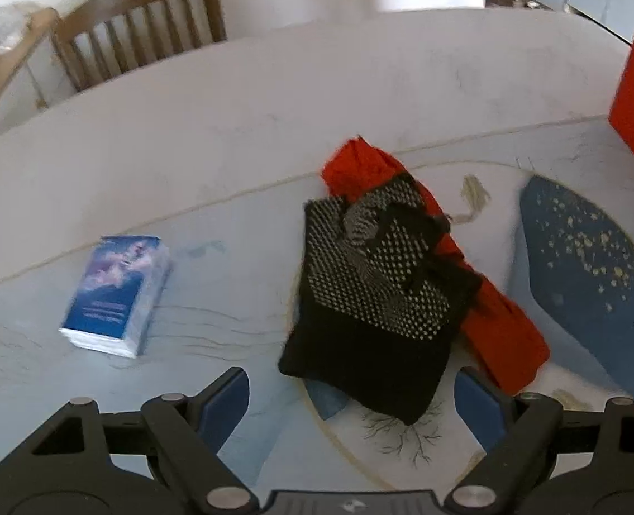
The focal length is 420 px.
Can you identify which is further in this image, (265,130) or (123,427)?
(265,130)

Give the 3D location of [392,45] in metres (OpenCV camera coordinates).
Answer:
(0.084, -0.248, 0.435)

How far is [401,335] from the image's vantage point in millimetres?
209

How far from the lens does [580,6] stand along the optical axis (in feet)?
6.051

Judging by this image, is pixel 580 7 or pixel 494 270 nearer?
pixel 494 270

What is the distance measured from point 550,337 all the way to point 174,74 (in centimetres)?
48.2

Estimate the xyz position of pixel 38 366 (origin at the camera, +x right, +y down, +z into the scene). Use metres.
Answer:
(-0.201, 0.075, 0.242)

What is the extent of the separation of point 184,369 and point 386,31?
0.447 m

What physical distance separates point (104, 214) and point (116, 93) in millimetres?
232

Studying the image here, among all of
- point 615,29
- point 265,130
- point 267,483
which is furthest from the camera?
point 615,29

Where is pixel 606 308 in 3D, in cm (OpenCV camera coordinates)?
(18.0, 3.1, 21.4)

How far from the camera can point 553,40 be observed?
17.01 inches

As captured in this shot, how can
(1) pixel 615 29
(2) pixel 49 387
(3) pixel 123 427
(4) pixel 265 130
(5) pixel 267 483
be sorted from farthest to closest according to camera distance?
1. (1) pixel 615 29
2. (4) pixel 265 130
3. (2) pixel 49 387
4. (5) pixel 267 483
5. (3) pixel 123 427

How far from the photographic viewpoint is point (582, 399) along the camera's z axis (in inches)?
7.27

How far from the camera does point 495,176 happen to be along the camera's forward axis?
0.291m

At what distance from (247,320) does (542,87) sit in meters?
0.368

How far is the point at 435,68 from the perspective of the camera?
1.289ft

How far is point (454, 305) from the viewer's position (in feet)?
0.630

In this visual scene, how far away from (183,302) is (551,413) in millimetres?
226

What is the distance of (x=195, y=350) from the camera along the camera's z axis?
0.237 meters

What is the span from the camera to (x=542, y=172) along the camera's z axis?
288 millimetres

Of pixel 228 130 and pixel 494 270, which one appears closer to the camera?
pixel 494 270

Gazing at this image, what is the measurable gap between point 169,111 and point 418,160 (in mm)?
265
